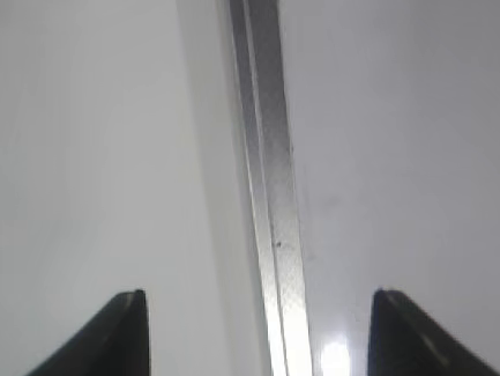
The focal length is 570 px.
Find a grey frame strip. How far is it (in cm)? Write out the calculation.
Position in the image: (286, 279)
Opposite edges: (252, 203), (295, 198)
Apparent span = sqrt((295 - 252)**2 + (203 - 198)**2) = 43 px
Real span ~ 1.7 cm
Distance from the camera = focal length * real span / apparent span = 570 * 1.7 / 43 = 22.5 cm
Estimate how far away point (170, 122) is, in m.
0.210
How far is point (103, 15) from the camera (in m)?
0.196
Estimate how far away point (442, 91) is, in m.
0.217
